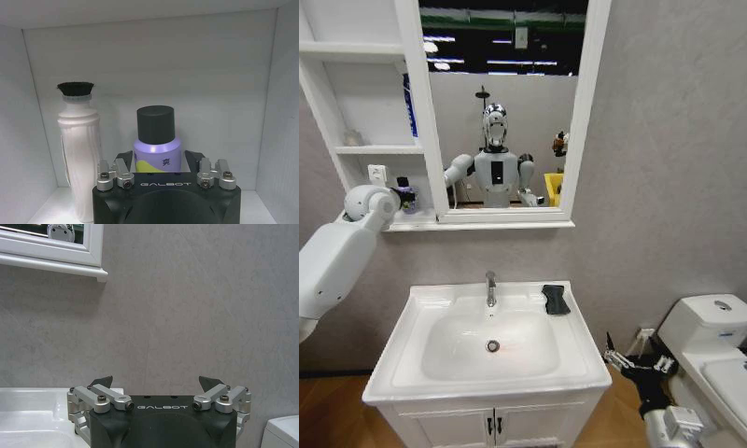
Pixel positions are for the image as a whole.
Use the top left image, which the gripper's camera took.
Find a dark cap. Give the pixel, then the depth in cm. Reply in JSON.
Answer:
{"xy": [157, 139], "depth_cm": 16.7}

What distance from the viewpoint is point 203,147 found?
0.231m

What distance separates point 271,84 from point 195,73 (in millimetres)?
83

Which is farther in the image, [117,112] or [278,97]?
[117,112]

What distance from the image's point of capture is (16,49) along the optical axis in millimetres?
208

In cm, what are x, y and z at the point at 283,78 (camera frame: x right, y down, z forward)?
(13.2, -3.5, 18.0)

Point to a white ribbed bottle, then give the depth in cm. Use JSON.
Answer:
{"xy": [79, 154], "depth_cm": 18.2}

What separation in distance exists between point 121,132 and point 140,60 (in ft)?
0.308

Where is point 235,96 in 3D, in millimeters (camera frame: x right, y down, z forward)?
(99, -21, 213)

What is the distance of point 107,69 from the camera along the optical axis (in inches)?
8.63

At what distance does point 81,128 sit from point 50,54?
11.3 cm

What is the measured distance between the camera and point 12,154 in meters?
0.200

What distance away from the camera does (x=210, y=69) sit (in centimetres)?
20.9

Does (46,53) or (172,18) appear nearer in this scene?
(172,18)

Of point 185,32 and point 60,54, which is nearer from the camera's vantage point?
point 185,32

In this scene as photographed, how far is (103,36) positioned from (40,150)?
6.60 inches

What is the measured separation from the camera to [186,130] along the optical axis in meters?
0.229

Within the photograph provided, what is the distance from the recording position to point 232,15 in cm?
19.2

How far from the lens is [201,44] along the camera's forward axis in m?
0.202
